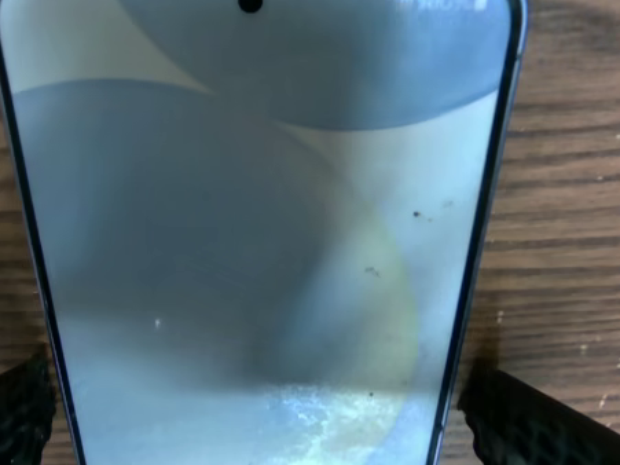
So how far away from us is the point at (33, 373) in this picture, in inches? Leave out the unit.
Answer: 3.3
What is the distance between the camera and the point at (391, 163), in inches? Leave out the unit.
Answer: 2.9
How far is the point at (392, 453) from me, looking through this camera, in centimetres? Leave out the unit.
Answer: 9.7
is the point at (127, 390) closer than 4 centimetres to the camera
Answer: no
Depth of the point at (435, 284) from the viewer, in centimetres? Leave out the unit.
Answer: 8.4
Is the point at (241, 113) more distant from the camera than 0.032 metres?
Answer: yes
